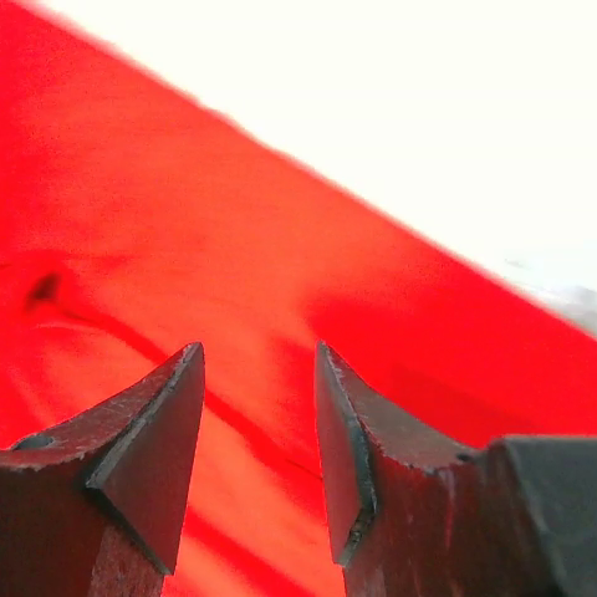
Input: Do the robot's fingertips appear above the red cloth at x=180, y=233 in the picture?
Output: no
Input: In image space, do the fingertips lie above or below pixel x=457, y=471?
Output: above
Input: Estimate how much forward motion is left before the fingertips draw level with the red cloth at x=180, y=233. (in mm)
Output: roughly 70 mm
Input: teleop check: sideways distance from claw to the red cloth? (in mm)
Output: left by 35 mm
